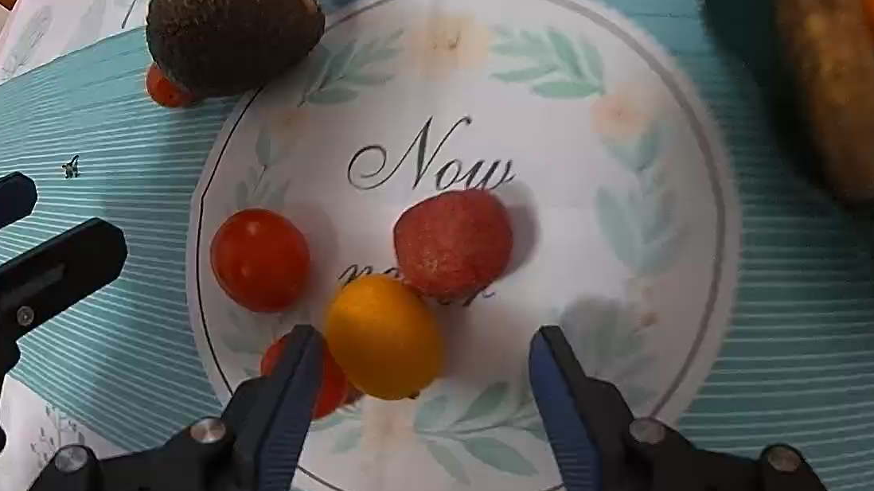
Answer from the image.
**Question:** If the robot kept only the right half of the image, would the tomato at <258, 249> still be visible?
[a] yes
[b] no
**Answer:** [b] no

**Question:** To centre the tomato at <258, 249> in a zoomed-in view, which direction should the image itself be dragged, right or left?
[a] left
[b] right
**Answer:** [b] right

